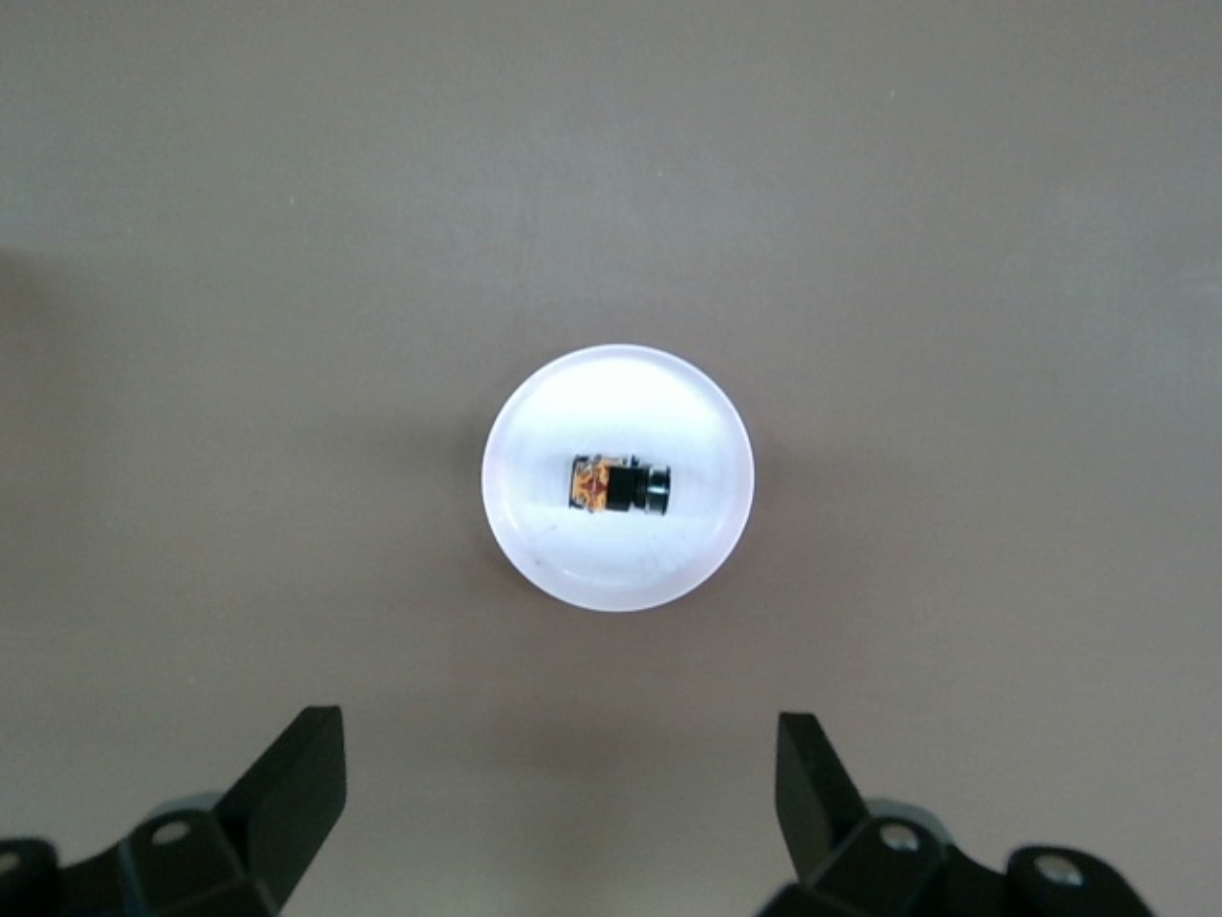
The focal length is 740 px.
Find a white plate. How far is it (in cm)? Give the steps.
Position in the image: (617, 400)
Edges: (482, 478), (753, 478)
Size in the image = 753 - 482 = 271 px
Real size ≈ 18.4 cm
Depth = focal length · real size / size in the image = 740 · 18.4 / 271 = 50.2 cm
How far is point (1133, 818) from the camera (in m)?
0.571
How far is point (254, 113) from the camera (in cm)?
46.9
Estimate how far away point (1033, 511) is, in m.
0.529
